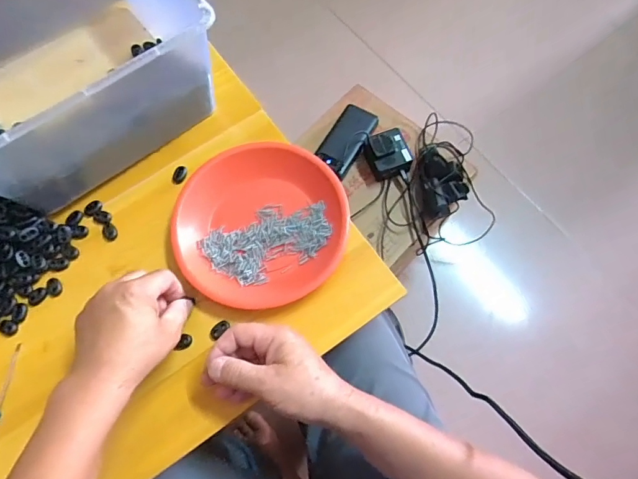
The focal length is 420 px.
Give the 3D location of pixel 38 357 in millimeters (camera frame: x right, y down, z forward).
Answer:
(-301, 127, 446)

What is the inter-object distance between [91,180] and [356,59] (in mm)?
1079

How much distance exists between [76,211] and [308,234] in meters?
0.284

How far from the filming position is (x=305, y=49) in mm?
1475

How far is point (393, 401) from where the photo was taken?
1.587ft

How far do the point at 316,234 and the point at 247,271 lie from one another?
0.087m

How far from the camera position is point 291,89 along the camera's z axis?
1.551 m

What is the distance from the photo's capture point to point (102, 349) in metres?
0.347

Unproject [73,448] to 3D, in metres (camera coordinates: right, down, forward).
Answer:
(-0.185, 0.158, 0.314)

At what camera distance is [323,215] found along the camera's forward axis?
480 mm

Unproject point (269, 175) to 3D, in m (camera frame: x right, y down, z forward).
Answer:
(-0.060, -0.076, 0.499)

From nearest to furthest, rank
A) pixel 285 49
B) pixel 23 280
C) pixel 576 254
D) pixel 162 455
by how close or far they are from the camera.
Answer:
pixel 162 455
pixel 23 280
pixel 576 254
pixel 285 49

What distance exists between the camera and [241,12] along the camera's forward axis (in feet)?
4.996

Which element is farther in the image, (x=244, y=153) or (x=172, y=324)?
(x=244, y=153)

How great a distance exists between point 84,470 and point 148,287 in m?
0.149

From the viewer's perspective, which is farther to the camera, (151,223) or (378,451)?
(151,223)

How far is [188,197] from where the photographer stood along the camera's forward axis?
1.582ft

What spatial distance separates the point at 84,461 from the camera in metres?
0.315

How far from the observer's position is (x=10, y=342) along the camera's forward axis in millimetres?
455

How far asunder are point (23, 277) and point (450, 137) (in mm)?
987

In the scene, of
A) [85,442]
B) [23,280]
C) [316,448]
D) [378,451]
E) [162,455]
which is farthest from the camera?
[316,448]

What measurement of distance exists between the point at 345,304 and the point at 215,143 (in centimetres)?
26.3

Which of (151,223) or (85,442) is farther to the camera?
(151,223)
